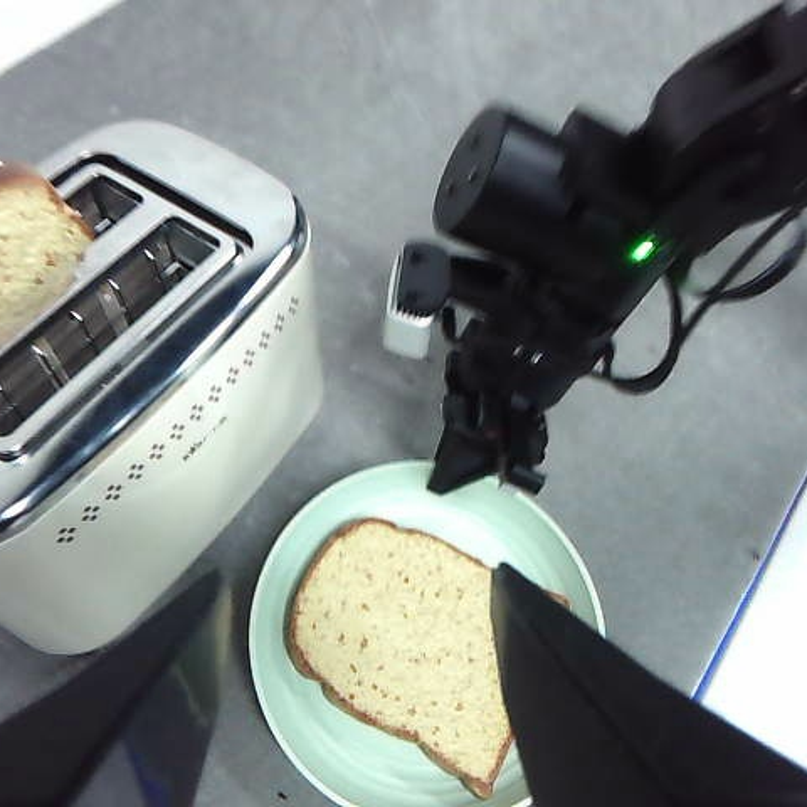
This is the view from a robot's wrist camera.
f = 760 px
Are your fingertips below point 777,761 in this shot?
No.
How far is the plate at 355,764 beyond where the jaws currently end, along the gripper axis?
21.6cm or so.
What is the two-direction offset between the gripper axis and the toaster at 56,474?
Shift 12.9cm left and 6.8cm down.
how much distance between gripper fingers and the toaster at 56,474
I'd put it at 23.5cm.
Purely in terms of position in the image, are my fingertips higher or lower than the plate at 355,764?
In the image, the fingertips appear higher than the plate at 355,764.
